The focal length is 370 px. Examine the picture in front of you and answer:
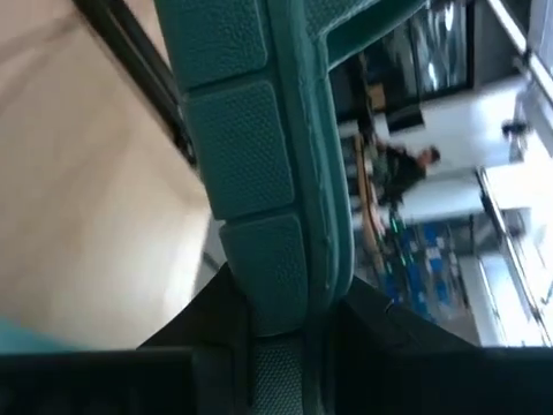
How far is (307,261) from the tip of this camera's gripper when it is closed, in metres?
0.032

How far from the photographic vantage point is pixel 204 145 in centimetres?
7.1

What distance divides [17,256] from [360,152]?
3.562 m

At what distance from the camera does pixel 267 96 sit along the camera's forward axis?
0.069 m

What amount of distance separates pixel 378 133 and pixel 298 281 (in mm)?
3996

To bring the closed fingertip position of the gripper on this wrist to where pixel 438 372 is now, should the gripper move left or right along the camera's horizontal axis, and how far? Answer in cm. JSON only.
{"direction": "right", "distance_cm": 1.7}

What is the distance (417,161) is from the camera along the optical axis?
12.404 ft

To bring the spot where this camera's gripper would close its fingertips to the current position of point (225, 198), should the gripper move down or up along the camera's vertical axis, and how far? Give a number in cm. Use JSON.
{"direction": "up", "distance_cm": 1.9}

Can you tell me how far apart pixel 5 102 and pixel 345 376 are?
20.6cm

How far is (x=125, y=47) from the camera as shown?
0.503 metres

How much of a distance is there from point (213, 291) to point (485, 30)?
5121 mm

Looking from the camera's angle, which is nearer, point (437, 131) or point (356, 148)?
point (356, 148)

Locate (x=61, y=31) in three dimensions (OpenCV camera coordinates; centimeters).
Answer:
(-24.6, -20.1, 41.1)

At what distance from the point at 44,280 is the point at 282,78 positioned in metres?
0.180

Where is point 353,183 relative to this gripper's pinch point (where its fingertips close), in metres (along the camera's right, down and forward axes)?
(0.718, -0.243, 3.519)

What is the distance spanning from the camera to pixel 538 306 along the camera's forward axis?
427.4 cm

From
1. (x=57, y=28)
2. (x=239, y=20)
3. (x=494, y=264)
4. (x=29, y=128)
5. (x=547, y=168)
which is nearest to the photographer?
(x=239, y=20)

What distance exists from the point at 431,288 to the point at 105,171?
4988 millimetres

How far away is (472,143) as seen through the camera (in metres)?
4.520

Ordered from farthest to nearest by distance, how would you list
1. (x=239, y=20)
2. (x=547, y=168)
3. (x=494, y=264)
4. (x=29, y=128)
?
(x=494, y=264)
(x=547, y=168)
(x=29, y=128)
(x=239, y=20)

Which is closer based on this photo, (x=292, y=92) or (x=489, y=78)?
(x=292, y=92)

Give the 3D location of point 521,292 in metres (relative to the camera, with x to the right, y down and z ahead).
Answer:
(2.758, 0.957, 4.386)

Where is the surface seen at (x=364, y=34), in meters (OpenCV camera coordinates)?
(0.022, -0.043, 0.094)

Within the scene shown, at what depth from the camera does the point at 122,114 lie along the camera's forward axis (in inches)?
10.55

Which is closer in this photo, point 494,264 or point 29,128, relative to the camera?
point 29,128

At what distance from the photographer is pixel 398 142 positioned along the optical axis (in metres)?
4.213

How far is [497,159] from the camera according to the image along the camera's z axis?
14.761 feet
